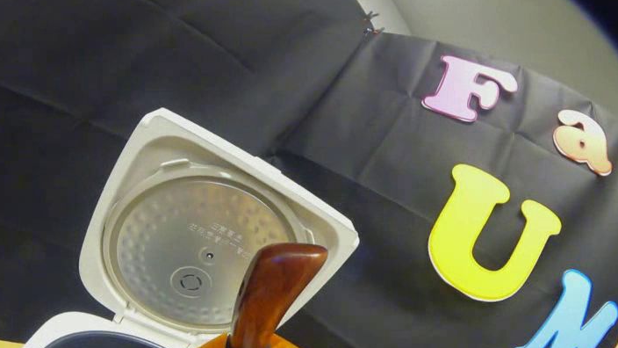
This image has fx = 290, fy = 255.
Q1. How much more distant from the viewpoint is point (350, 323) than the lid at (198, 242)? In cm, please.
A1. 38.7

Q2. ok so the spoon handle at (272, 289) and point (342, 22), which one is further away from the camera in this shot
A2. point (342, 22)

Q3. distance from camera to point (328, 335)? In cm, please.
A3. 60.7

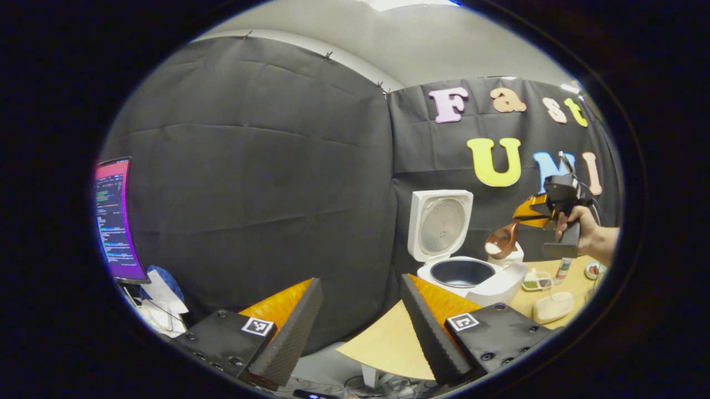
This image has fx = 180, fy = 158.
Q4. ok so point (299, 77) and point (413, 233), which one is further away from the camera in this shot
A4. point (299, 77)

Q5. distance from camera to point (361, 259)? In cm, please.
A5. 99.4

